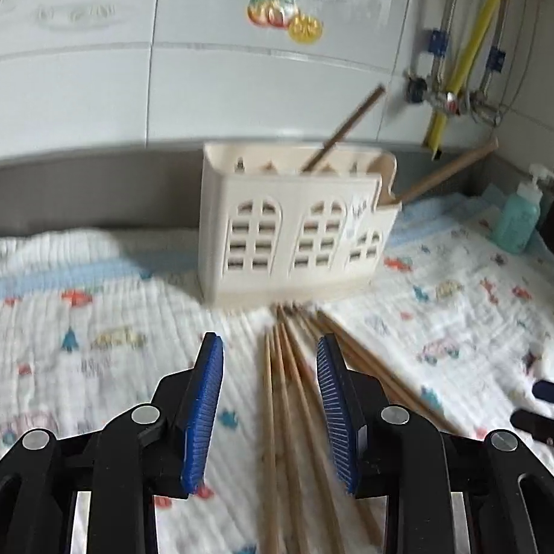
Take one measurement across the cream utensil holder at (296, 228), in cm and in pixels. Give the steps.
Physical span: about 15.5 cm
Opposite edges: (299, 143), (299, 302)
Apparent span = 302 - 143 = 159 px
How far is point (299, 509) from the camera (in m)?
0.201
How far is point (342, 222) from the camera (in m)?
0.330
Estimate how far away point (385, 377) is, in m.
0.301
